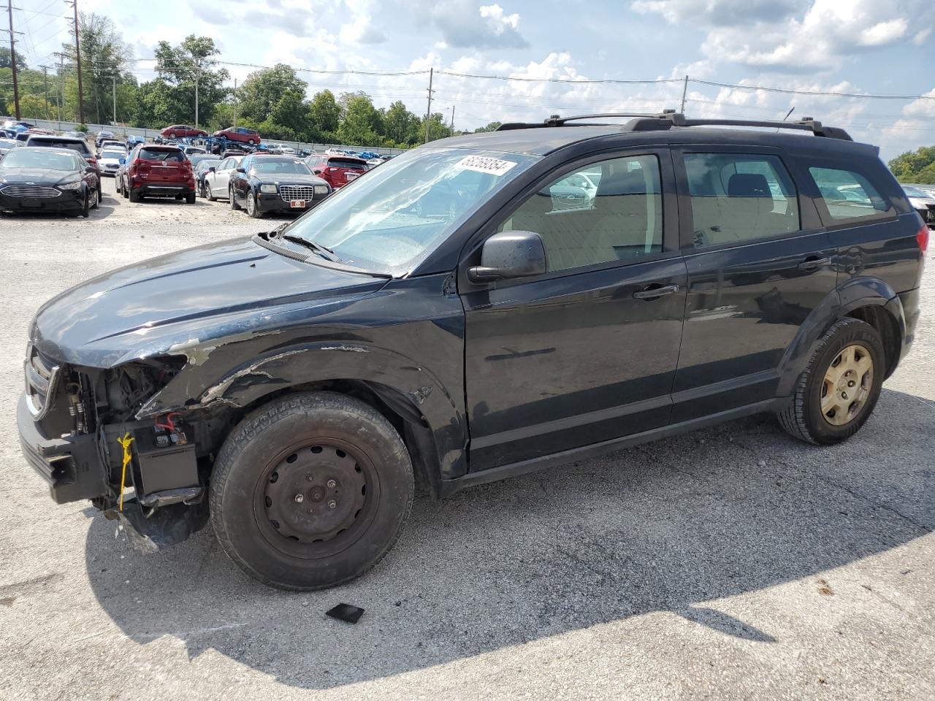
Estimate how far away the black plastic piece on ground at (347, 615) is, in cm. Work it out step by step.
Endpoints: (326, 614), (364, 611)
Real size ≈ 15.2 cm
Size in pixels = √((364 − 326)² + (614 − 611)²) = 38 px
Focal length ≈ 720 px
Depth = focal length × real size / size in pixels = 720 × 15.2 / 38 = 288.0 cm
